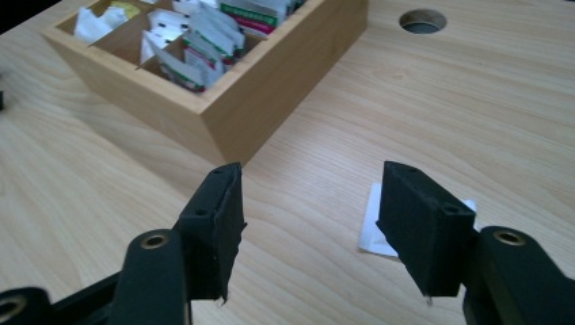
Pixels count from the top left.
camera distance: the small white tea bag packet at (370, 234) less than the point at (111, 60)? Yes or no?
Yes.
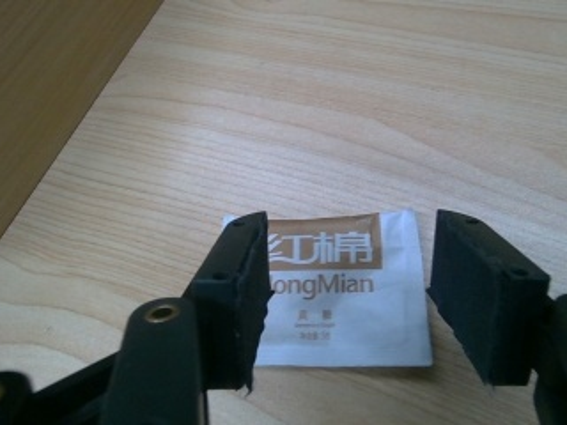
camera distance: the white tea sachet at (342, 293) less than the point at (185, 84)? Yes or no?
Yes.
